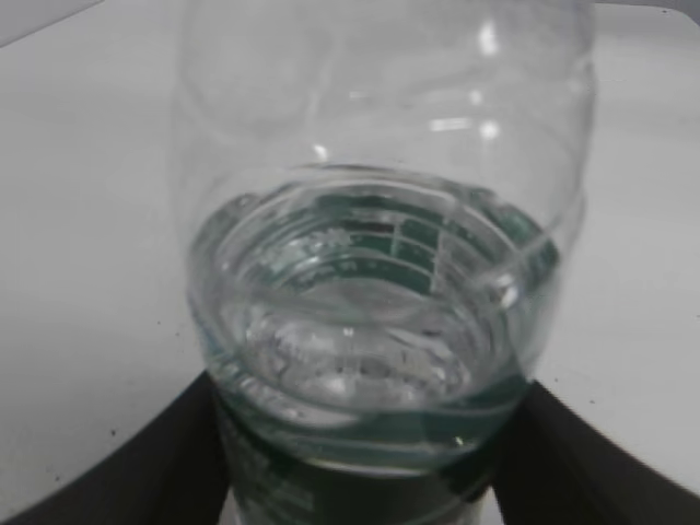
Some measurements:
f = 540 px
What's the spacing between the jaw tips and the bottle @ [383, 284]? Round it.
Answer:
about 8 cm
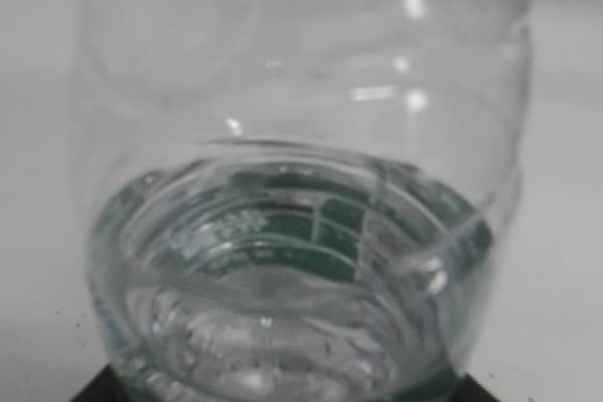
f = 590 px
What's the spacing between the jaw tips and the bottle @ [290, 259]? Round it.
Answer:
about 9 cm
